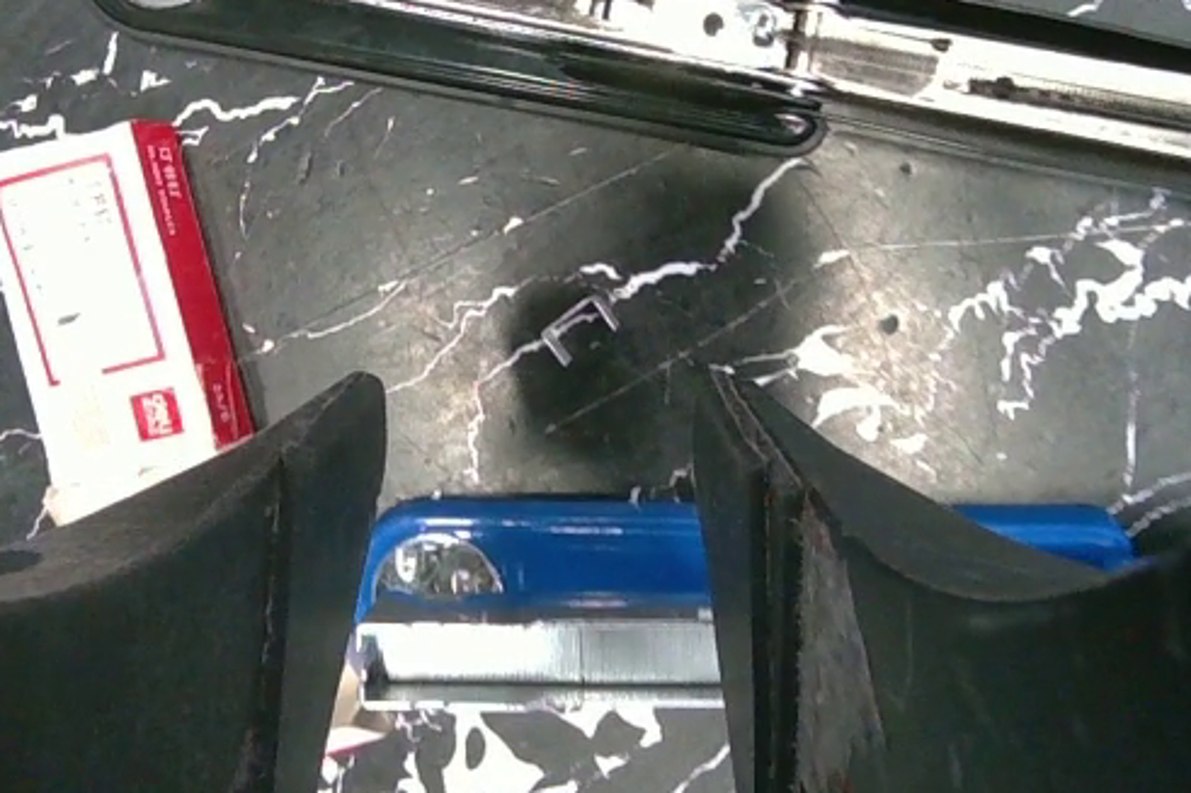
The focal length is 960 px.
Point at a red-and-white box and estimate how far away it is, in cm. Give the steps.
Pixel: (90, 214)
Edge pixels: (16, 341), (217, 294)
Size in the image = sqrt((217 - 16)^2 + (341 - 294)^2) = 206 px
Real size: about 4.0 cm
Depth = focal length * real size / size in the image = 960 * 4.0 / 206 = 18.6 cm
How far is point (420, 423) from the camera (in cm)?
20.0
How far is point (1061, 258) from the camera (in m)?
0.180
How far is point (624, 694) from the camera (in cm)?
17.0
